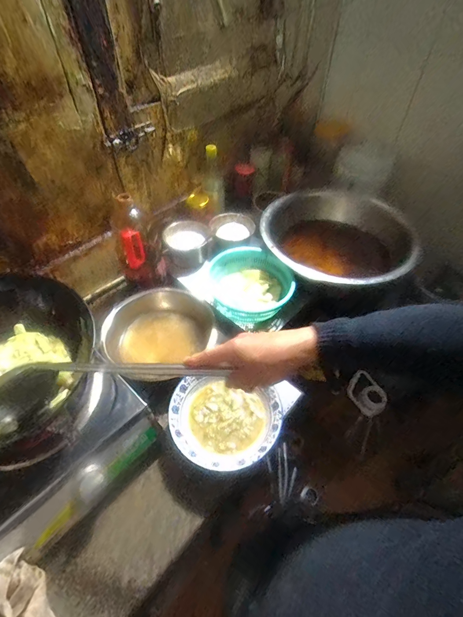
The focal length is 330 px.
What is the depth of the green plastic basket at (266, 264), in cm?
86.9
